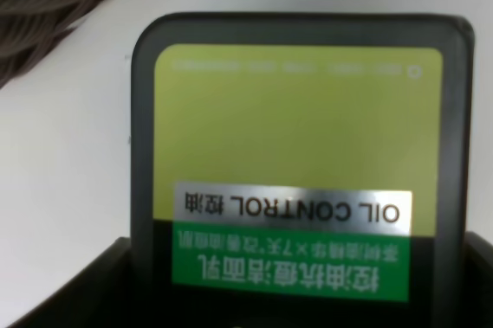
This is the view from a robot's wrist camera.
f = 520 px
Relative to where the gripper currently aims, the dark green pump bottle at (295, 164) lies 0 cm left and 3 cm up.
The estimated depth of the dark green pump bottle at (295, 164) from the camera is 9 cm.
